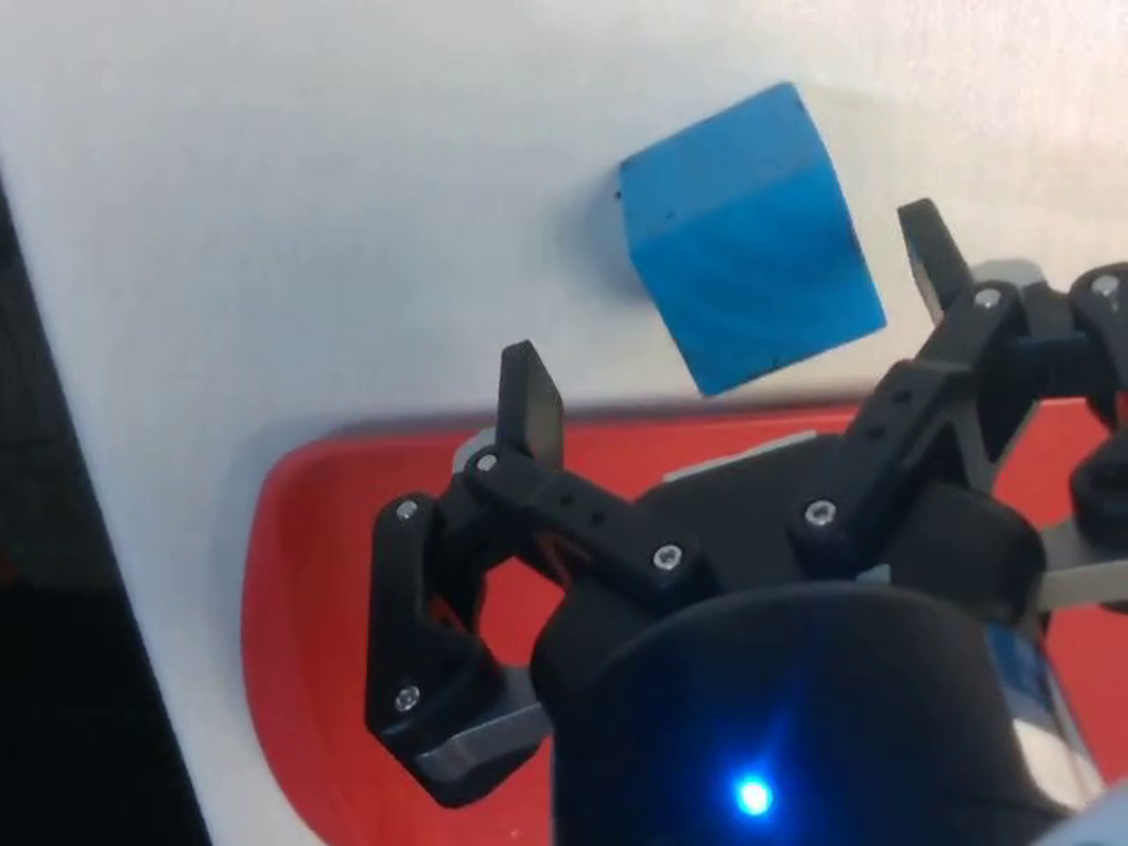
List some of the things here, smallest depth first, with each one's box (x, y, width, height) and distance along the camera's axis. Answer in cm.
1. blue cube: [620, 85, 265, 310]; 24.9 cm
2. red plastic tray: [243, 404, 885, 442]; 35.8 cm

